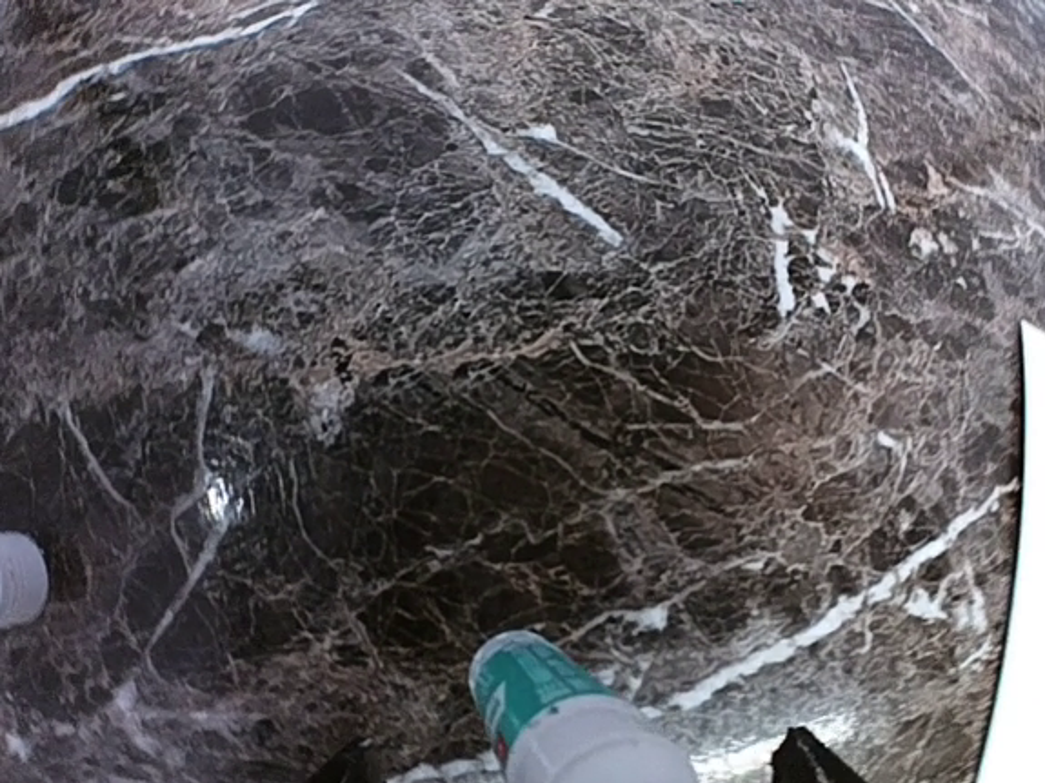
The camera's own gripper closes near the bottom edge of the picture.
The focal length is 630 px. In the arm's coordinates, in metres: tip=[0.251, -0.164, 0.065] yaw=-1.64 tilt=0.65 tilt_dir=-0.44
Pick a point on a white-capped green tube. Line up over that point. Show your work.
White-capped green tube: pixel (582, 754)
Where the gripper would land: (581, 768)
Gap right in the image ≈ -0.007 m
Gap up in the image ≈ 0.012 m
Image right, in the arm's axes = (cos(yaw), sin(yaw)) = (cos(-1.64), sin(-1.64)) = (-0.069, -0.998)
Image up, in the arm's axes = (-sin(yaw), cos(yaw)) = (0.998, -0.069)
Move = gap right × image right + gap up × image up = -0.007 × (-0.069, -0.998) + 0.012 × (0.998, -0.069) = (0.012, 0.006) m
Target = tip + move = (0.251, -0.164) + (0.012, 0.006) = (0.263, -0.158) m
Distance to move = √(0.012² + 0.006²) = 0.013 m
Already lined up (within 0.02 m)? 0.013 < 0.02, so yes
